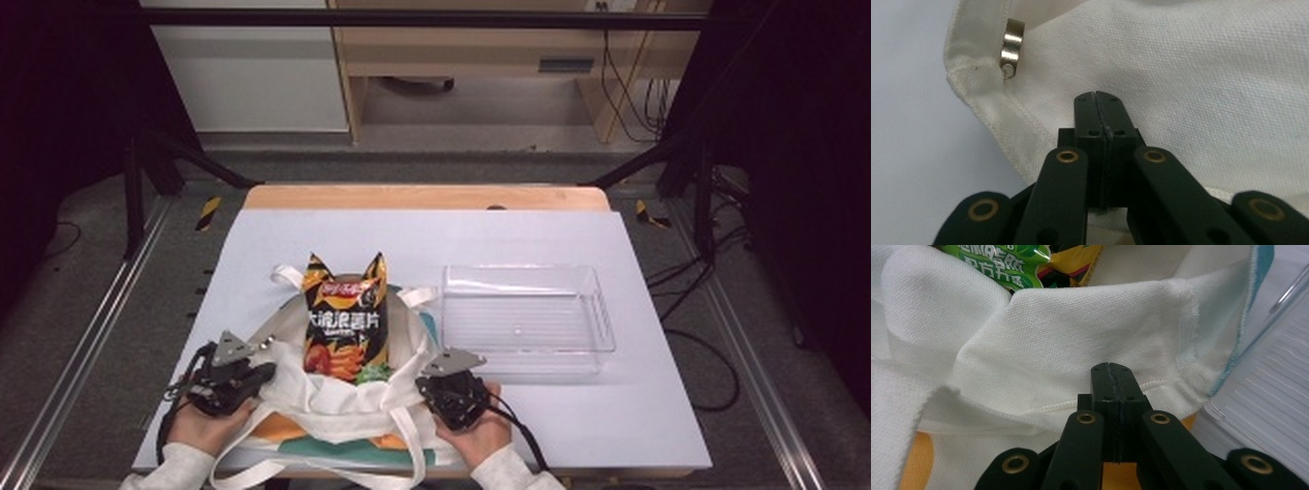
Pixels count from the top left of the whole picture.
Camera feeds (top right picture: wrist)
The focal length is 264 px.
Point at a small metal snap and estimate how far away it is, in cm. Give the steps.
Pixel: (1011, 47)
Endpoints: (1005, 77), (1017, 20)
Span in the image = sqrt((1017 - 1005)^2 + (77 - 20)^2) = 58 px
Real span ≈ 2.5 cm
Distance = focal length * real span / span in the image = 264 * 2.5 / 58 = 11.4 cm
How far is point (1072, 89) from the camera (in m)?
0.114
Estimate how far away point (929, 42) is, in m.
0.144
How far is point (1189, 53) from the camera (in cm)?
8.9
